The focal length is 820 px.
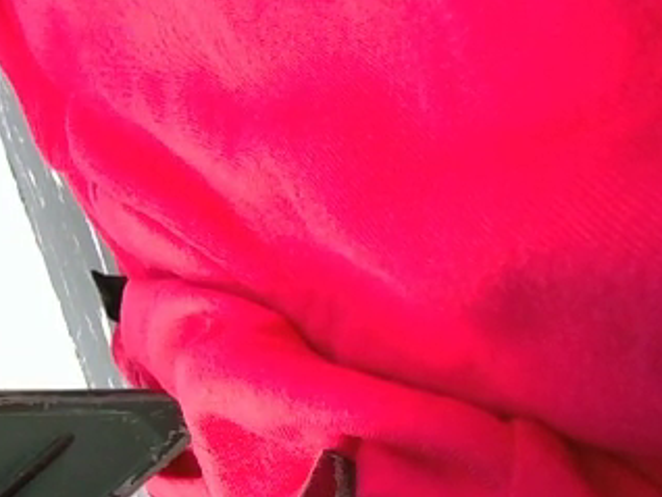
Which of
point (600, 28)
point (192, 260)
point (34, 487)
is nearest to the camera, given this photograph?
point (600, 28)

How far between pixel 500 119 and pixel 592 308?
0.023 metres

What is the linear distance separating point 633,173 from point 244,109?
77 mm

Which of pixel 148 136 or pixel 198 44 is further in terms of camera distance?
pixel 148 136

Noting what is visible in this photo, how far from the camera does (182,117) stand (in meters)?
0.162

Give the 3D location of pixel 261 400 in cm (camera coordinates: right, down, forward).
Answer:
(-1.2, 2.6, 13.6)

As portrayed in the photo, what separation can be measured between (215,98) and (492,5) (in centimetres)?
7.1

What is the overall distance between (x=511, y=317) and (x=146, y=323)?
0.426ft

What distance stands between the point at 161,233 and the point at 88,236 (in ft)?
0.509

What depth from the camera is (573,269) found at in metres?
0.083

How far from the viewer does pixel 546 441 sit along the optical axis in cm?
9.3

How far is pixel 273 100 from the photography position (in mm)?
130

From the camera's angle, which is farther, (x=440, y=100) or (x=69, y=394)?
(x=69, y=394)

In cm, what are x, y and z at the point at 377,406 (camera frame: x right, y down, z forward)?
(0.7, 2.2, 11.3)

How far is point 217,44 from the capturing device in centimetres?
14.1

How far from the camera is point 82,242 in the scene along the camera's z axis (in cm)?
35.0

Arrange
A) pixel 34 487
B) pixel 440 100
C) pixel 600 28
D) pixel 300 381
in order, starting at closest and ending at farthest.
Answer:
pixel 600 28
pixel 440 100
pixel 300 381
pixel 34 487

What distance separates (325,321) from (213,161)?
39 mm

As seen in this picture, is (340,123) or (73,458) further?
(73,458)

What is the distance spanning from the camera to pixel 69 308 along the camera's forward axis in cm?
44.9

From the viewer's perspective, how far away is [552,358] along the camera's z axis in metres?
0.090

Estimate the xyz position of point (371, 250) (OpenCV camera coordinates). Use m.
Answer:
(0.006, 0.000, 0.114)

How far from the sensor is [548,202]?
86mm
